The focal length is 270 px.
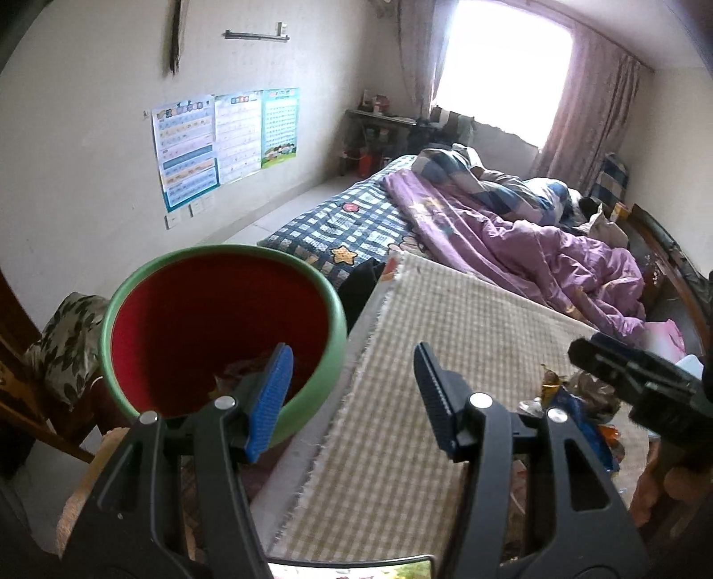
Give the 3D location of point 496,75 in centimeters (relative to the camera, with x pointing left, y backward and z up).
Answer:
(-135.6, -183.1, 196.5)

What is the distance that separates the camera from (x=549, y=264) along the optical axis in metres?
0.951

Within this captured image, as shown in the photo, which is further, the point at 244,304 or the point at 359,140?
the point at 359,140

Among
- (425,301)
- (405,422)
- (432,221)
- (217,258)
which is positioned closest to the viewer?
(405,422)

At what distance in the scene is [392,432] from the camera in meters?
0.222

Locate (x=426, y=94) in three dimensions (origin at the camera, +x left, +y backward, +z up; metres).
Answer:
(-0.690, -2.158, 1.797)

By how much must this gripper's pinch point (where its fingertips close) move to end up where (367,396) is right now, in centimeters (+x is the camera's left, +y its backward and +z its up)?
(-1.2, -11.7, -7.8)

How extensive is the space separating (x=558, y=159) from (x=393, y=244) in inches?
86.43

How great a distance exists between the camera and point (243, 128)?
55.86 inches

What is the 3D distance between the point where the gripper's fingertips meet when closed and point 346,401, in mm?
134

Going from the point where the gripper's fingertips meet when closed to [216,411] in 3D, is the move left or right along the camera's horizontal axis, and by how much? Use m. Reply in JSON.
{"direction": "left", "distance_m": 0.041}

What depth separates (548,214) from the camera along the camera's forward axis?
1.218 meters

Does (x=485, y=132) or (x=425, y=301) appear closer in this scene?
(x=425, y=301)

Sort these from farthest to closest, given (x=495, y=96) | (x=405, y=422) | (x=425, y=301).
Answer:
(x=495, y=96)
(x=425, y=301)
(x=405, y=422)

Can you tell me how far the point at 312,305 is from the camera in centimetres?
28.7

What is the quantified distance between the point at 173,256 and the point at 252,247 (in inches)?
3.93

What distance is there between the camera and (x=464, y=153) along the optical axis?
1557 mm

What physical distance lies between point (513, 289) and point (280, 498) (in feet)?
3.115

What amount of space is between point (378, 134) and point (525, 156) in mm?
1538

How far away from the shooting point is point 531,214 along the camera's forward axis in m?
1.223

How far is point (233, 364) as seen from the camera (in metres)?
0.371

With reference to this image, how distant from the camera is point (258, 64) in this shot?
121.4 centimetres

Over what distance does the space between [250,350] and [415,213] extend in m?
1.039

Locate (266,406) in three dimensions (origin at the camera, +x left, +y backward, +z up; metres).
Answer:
(0.029, -0.080, -0.042)

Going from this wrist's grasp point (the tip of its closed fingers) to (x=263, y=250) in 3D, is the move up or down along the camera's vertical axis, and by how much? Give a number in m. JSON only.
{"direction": "up", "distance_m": 0.068}

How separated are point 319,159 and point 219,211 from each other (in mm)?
1166

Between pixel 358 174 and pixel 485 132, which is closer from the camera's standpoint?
pixel 485 132
